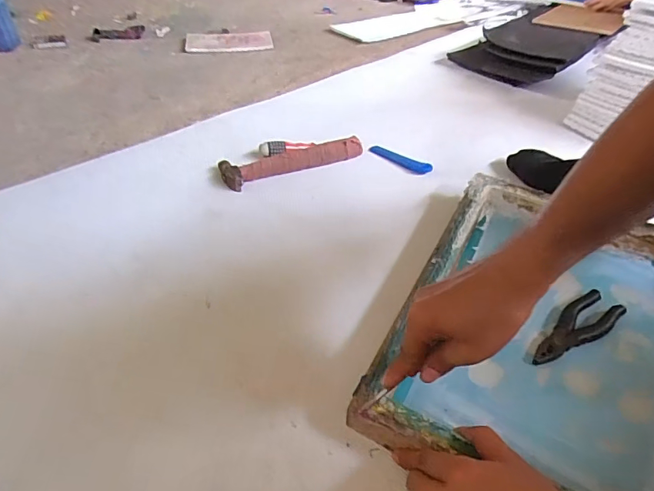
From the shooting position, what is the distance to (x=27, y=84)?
1067mm

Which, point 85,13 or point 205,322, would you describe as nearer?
point 205,322

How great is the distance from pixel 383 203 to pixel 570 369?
37.0cm

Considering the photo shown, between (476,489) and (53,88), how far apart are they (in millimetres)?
1196

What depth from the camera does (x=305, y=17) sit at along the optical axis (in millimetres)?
1529

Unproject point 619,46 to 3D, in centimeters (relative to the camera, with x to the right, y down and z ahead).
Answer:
(52.2, -35.5, 79.1)

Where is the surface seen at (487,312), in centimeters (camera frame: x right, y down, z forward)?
(12.3, 5.2, 34.0)

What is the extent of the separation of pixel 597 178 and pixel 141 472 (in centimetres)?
44.4

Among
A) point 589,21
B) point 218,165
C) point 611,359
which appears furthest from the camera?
point 589,21

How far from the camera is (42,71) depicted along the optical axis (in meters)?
1.12

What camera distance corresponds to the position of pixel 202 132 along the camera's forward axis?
2.819ft

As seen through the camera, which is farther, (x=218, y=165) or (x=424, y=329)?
(x=218, y=165)

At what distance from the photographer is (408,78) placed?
108.4 cm

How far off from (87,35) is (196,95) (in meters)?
0.55

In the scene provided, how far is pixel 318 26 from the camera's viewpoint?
1465 mm

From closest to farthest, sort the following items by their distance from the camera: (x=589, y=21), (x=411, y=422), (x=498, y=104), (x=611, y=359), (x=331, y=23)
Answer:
1. (x=411, y=422)
2. (x=611, y=359)
3. (x=498, y=104)
4. (x=589, y=21)
5. (x=331, y=23)

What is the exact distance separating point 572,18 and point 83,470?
4.887 feet

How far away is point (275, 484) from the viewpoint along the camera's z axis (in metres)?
0.40

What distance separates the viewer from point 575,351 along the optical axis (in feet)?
1.66

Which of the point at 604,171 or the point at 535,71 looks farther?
the point at 535,71

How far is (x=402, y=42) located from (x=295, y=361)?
119.3 centimetres

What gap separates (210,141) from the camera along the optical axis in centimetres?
85.1

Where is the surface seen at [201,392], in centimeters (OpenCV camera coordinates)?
(-13.1, 15.3, 46.3)
